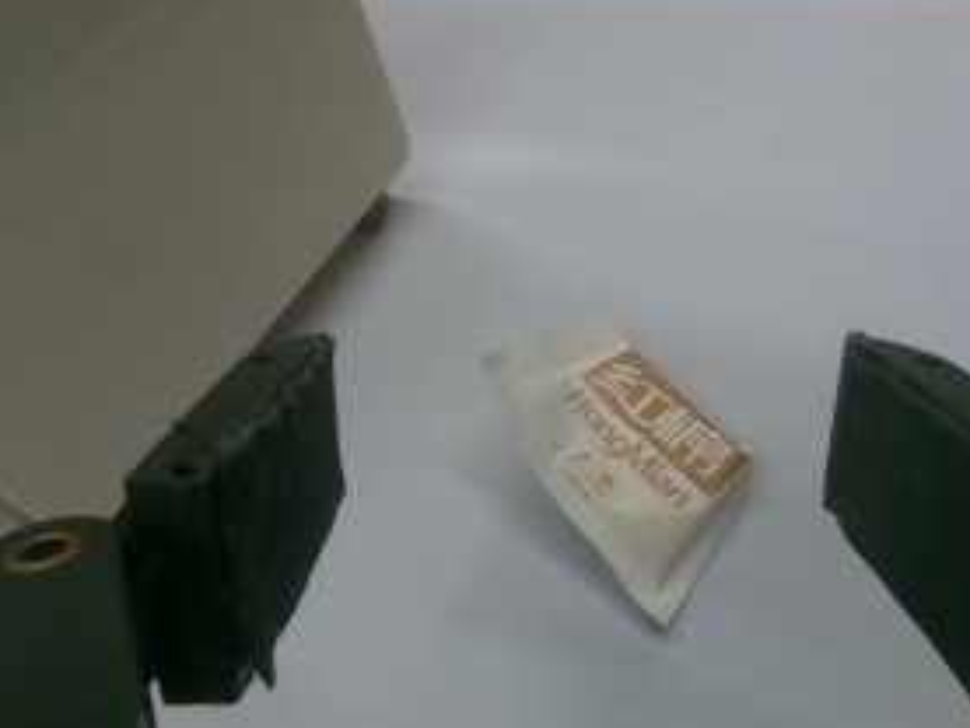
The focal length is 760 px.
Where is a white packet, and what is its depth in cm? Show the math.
Location: (642, 467)
Edges: (541, 340), (712, 552)
Apparent span = √((712 - 541)² + (552 - 340)²) = 272 px
Real span ≈ 6.3 cm
Distance = focal length × real span / apparent span = 760 × 6.3 / 272 = 17.6 cm
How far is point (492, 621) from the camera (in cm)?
16.7
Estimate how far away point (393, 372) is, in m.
0.219
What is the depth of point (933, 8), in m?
0.292
